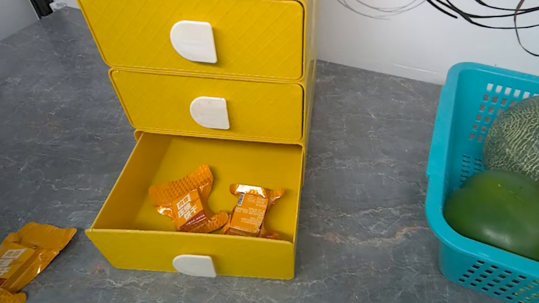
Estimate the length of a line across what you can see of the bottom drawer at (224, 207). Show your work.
Actual span ≈ 19.4 cm
Edges: (107, 198), (297, 213)
Span in the image = √((297 - 107)² + (213 - 198)²) = 191 px
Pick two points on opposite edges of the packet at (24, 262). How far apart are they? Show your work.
Actual span ≈ 4.6 cm
Edges: (0, 245), (39, 273)
Span in the image = √((39 - 0)² + (273 - 245)²) = 48 px
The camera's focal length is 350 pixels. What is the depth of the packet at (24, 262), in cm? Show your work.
Distance = focal length × actual span / span in the image = 350 × 4.6 / 48 = 33.5 cm
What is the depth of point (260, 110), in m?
0.344
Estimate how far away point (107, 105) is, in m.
0.523
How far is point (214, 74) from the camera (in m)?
0.319
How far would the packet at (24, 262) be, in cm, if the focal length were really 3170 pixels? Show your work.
Distance = focal length × actual span / span in the image = 3170 × 4.6 / 48 = 303.8 cm
